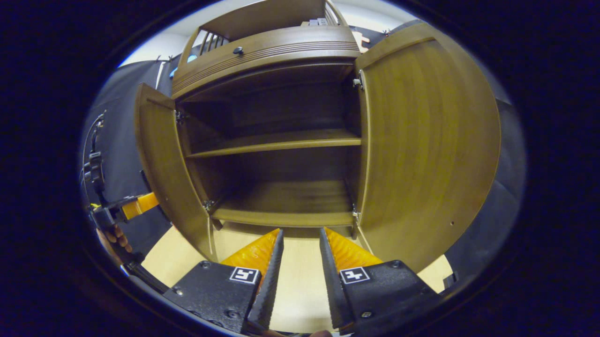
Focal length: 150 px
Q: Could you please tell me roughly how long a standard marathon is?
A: A standard marathon is about 42.2 kilometres long.
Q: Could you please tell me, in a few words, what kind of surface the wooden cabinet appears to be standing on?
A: A pale, light-coloured flat surface
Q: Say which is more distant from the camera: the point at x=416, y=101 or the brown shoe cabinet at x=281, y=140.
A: the brown shoe cabinet at x=281, y=140
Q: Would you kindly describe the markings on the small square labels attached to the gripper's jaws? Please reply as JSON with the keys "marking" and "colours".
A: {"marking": "blocky square patterns, like fiducial tags", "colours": ["black", "white"]}
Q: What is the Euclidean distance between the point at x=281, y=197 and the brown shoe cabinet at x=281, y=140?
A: 13.0 inches
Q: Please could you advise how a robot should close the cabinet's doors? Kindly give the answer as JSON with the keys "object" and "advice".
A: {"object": "cabinet doors", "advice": "Move the gripper clear of the opening, then push each door gently from its outer face, near the free edge, so that it swings shut on its hinges."}
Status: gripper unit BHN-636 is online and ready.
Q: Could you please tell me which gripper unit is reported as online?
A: The gripper unit reported as online is BHN-636.
